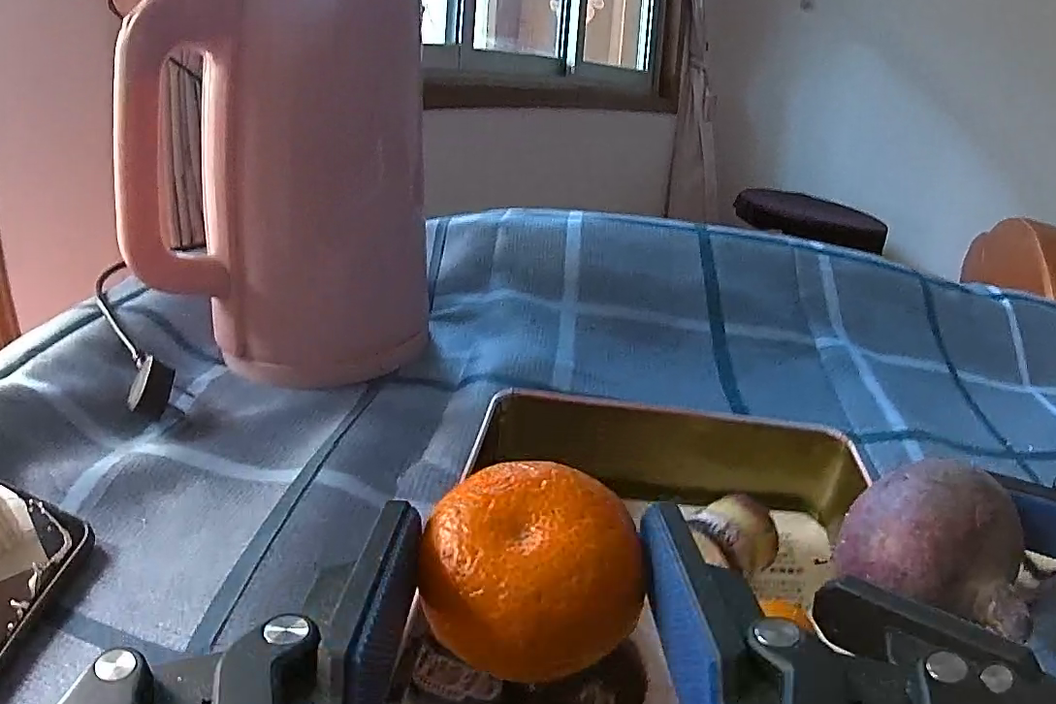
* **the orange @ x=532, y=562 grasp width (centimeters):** 4.1
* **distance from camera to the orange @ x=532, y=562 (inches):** 3.9
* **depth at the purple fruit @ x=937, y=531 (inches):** 3.9
